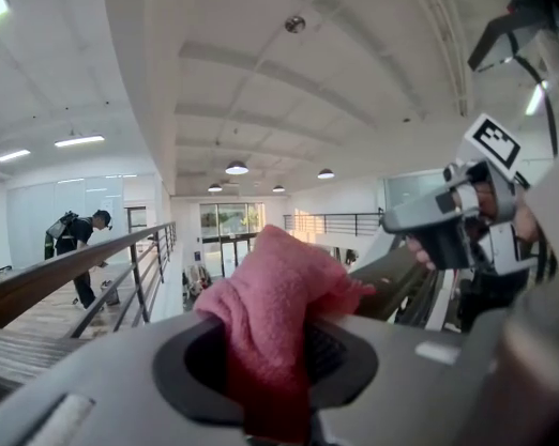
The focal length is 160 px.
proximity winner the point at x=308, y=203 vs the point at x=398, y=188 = The point at x=398, y=188
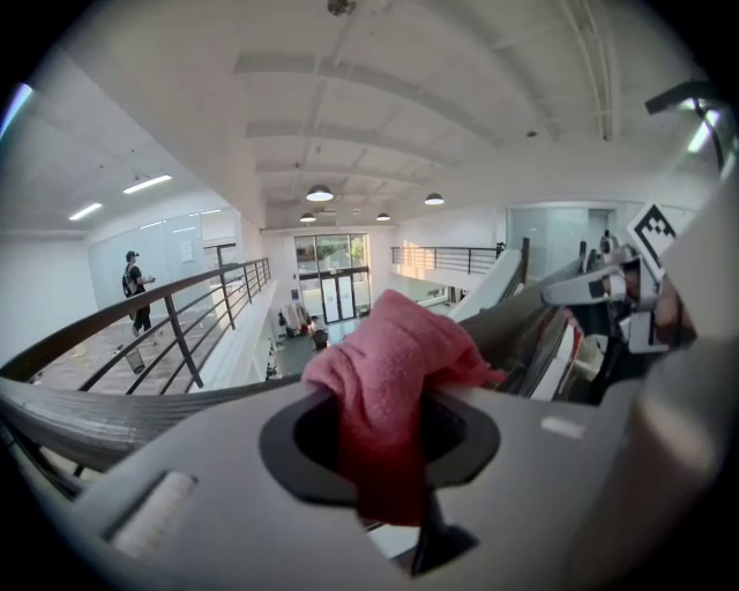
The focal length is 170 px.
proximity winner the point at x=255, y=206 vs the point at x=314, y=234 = The point at x=255, y=206
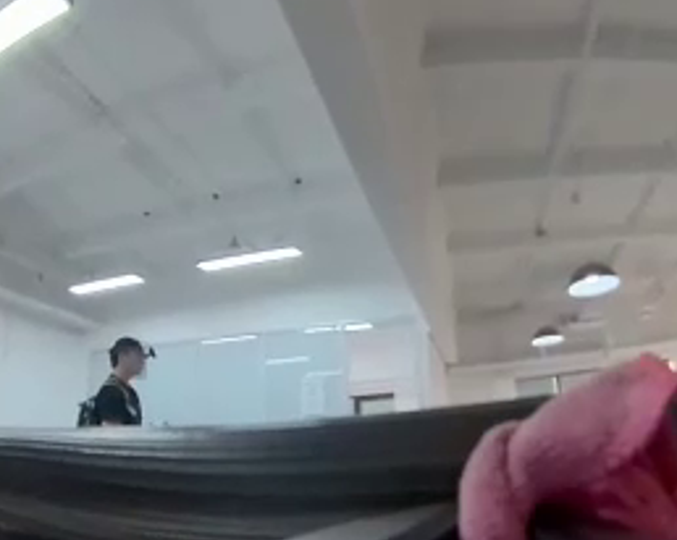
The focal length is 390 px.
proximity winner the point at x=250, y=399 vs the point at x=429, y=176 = The point at x=429, y=176
